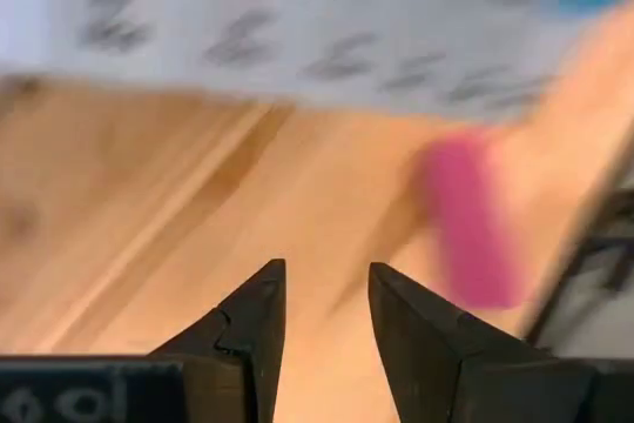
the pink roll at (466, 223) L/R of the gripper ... right
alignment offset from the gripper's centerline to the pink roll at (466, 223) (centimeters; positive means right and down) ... 9, 3
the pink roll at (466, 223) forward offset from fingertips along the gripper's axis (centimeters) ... 12
